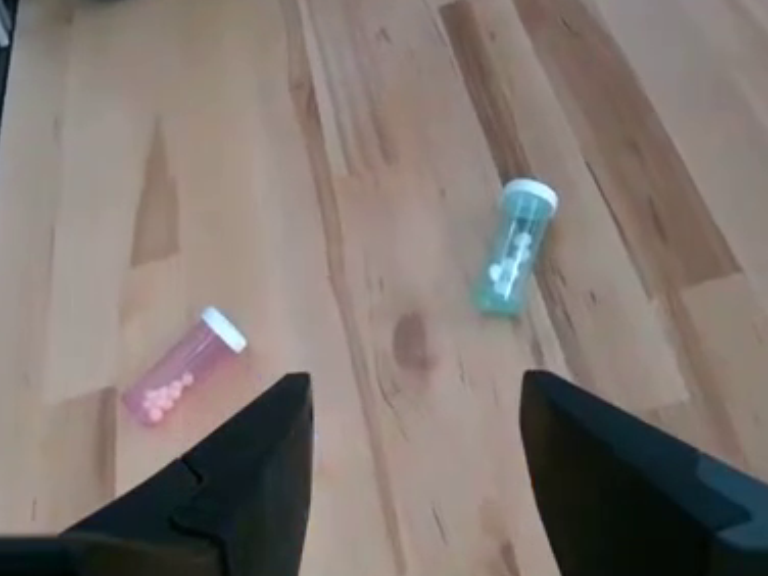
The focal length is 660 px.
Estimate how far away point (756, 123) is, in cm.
32.9
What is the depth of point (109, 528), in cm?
5.9
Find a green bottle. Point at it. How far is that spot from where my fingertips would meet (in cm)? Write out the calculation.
Where the fingertips would meet: at (427, 397), depth ≈ 10.9 cm
Green bottle: at (515, 246), depth ≈ 31.6 cm
Forward = object depth − fingertip depth = 31.6 − 10.9 = 20.7 cm
Right of the fingertips ≈ 6.2 cm
Down from the fingertips ≈ -3.7 cm
Distance = √(forward² + right² + down²) = √(20.7² + 6.2² + (-3.7)²) = 21.9 cm
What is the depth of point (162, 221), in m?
0.388
